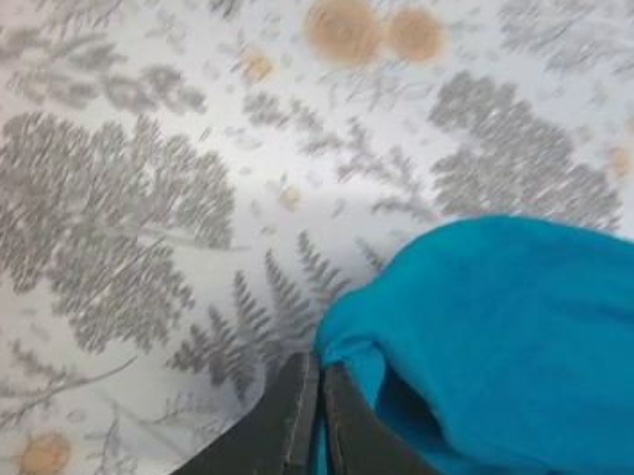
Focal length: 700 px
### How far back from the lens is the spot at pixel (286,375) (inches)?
~5.0 in

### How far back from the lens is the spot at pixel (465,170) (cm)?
~37.7 cm

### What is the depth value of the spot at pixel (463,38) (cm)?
~39.1 cm

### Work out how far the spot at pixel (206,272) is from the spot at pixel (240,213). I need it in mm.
~33 mm

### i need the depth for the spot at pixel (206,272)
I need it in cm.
~32.3 cm

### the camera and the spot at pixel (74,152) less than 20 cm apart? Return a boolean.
false

